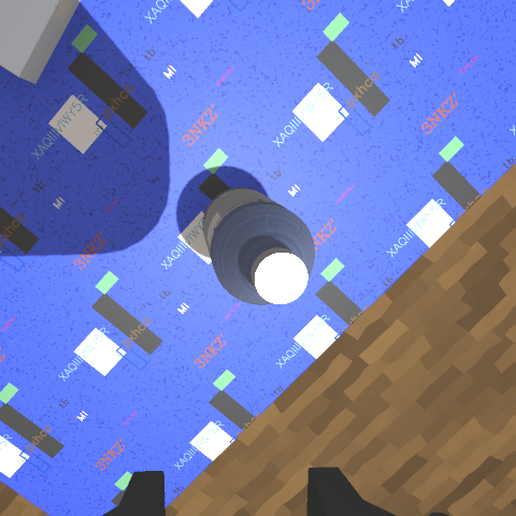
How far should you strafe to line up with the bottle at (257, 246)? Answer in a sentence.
The left-right offset of the bottle at (257, 246) with respect to the end effector is 3.0 centimeters to the right.

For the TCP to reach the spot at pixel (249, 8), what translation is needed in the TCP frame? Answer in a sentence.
To bring the fingertips to the spot at pixel (249, 8), the gripper must move 4.1 centimeters to the right, 20.2 centimeters up and 34.8 centimeters forward.

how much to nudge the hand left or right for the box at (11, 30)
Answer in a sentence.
The lateral offset of the box at (11, 30) from the gripper fingertips is 14.3 centimeters to the left.

